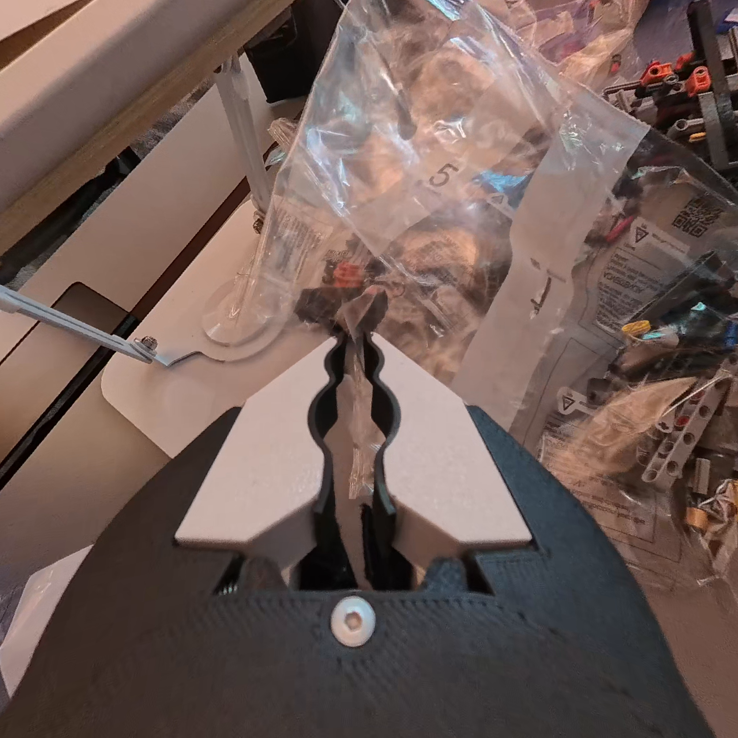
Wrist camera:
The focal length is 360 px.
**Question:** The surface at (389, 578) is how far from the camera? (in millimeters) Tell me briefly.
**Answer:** The depth of the surface at (389, 578) is 184 mm.

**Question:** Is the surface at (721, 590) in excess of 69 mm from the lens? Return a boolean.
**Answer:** true

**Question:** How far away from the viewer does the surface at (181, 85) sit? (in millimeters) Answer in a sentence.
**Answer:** The camera sees the surface at (181, 85) at a depth of 136 mm.

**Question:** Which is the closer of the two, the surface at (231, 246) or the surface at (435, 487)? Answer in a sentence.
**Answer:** Of the surface at (231, 246) and the surface at (435, 487), the one in front from the camera's view is the surface at (435, 487).

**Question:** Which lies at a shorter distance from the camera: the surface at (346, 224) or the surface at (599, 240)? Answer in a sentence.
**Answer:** Measured from the camera, the closer of the surface at (346, 224) and the surface at (599, 240) is the surface at (599, 240).

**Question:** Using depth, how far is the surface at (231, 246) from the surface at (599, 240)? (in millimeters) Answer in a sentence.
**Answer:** The vector from the surface at (231, 246) to the surface at (599, 240) has a length of 273 mm.

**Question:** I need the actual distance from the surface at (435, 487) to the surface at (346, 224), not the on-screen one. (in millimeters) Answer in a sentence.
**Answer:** distance from the surface at (435, 487) to the surface at (346, 224) is roughly 190 mm

